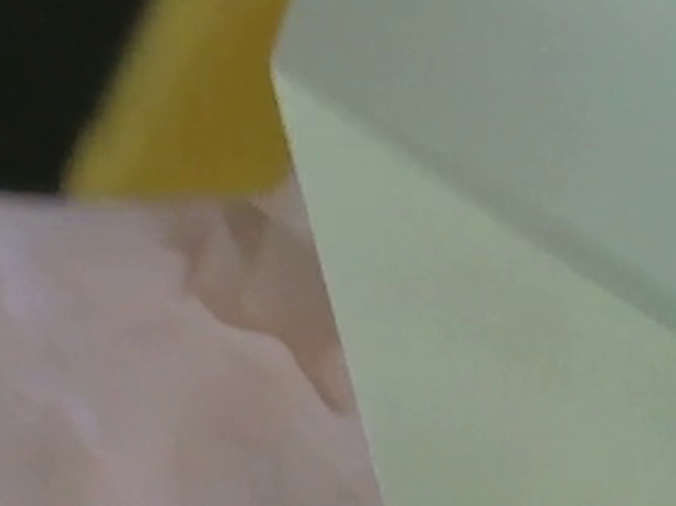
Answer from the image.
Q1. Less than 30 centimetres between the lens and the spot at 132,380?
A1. Yes.

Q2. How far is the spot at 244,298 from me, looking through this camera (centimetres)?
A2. 16.3 centimetres.

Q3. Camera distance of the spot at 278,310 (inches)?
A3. 6.4 inches.

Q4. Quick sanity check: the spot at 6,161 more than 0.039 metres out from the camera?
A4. Yes.

